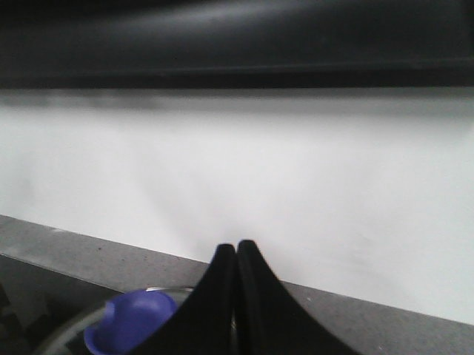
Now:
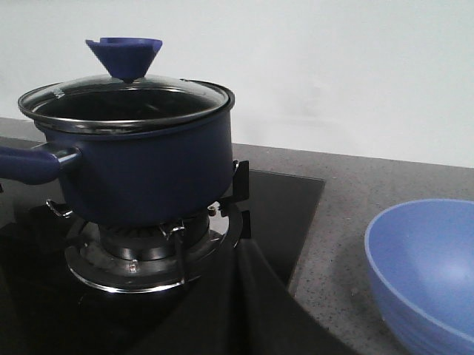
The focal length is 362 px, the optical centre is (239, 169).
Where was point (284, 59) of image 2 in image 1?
[328, 204]
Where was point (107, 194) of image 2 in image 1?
out of view
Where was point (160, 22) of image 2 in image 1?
[185, 162]
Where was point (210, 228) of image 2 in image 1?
out of view
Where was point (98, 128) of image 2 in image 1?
out of view
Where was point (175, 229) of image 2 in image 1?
out of view
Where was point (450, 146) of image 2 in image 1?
out of view
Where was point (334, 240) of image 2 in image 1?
out of view
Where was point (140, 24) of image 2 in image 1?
[164, 163]
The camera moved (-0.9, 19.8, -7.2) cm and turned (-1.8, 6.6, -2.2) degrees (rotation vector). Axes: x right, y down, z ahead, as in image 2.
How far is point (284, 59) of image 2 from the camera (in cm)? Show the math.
Match in image 1: (328, 204)
Lens distortion: small
Corrected for the turn = (328, 204) rotated by (1.8, -6.6, 2.2) degrees = (283, 194)
Shift in y = 194 - 59 = 135 px
Pixels from centre = 194 - 169 = 25 px
Depth = (focal length * move down - pixels from centre * move ahead) / shift = (362 * 19.8 - 25 * (-7.2)) / 135 = (7167.6 - (-180)) / 135 = 7347.6 / 135 = 54.4 cm
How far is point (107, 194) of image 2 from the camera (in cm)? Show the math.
Match in image 1: out of view, so can't triangulate
Depth by eye ~ 27.5 cm
